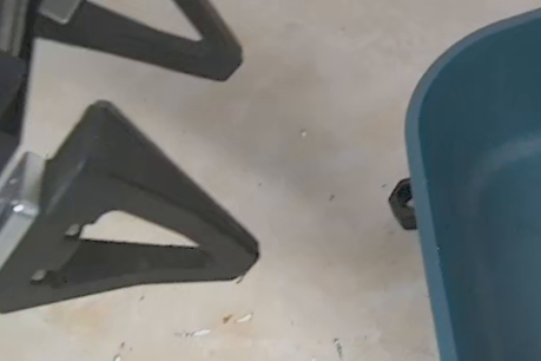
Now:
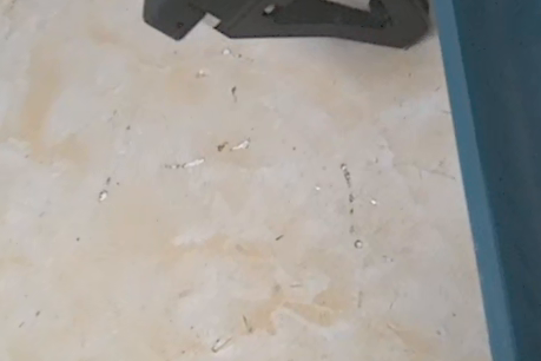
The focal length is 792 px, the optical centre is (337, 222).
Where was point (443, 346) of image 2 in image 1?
out of view
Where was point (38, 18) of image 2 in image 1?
hidden
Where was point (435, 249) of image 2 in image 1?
out of view
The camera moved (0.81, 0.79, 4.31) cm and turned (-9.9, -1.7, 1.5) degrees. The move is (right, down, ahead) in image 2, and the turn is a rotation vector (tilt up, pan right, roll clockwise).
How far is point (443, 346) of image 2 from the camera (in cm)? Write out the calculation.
In image 1: out of view, so can't triangulate
Depth ≈ 26.2 cm
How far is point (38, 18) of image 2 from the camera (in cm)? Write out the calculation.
In image 1: hidden, so can't triangulate
Depth ≈ 39.3 cm
